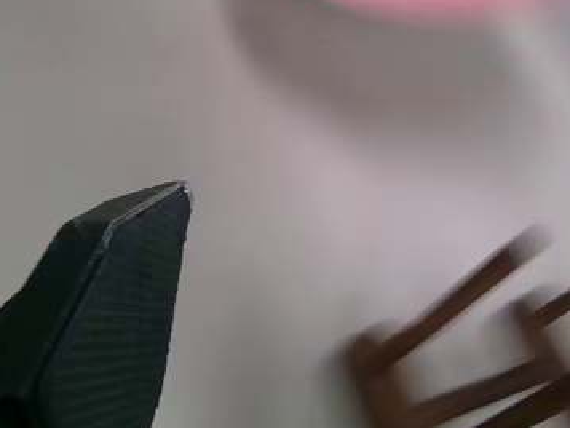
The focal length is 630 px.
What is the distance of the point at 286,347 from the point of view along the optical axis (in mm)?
222

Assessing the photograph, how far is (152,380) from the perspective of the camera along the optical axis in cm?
8.7

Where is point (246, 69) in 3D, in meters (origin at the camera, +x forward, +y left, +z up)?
(0.287, 0.017, 0.066)

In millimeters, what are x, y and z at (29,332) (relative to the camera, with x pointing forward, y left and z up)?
(65, 25, -11)

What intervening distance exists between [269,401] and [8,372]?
15.4cm

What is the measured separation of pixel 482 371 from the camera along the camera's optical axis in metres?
0.255

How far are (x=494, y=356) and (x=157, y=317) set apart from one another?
207 millimetres

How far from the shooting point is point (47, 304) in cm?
6.7

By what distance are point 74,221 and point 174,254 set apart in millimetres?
21

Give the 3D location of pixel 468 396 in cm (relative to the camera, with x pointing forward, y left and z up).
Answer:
(22.9, -6.7, -6.6)

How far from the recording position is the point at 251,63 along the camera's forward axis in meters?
0.291

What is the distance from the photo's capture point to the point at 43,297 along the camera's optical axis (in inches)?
2.66

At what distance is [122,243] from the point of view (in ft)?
0.254

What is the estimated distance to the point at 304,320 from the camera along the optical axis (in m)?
0.231

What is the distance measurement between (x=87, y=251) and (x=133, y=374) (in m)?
0.017

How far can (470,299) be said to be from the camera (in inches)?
7.66
